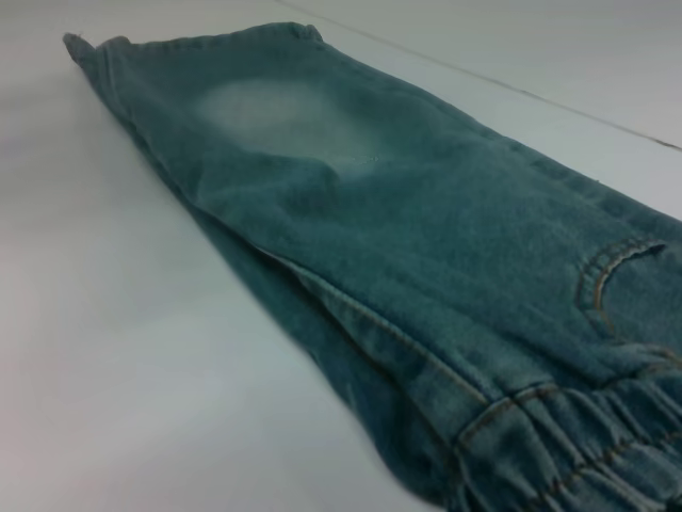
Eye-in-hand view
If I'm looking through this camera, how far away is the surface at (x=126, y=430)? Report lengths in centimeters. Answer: 23.0 centimeters
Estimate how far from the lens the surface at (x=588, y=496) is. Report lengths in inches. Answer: 8.4 inches
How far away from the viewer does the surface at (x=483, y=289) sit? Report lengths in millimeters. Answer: 290 millimeters
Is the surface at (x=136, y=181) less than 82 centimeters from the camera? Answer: Yes
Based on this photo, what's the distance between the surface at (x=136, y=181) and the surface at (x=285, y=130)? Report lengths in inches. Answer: 4.0 inches
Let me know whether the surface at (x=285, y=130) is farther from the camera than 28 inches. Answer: No
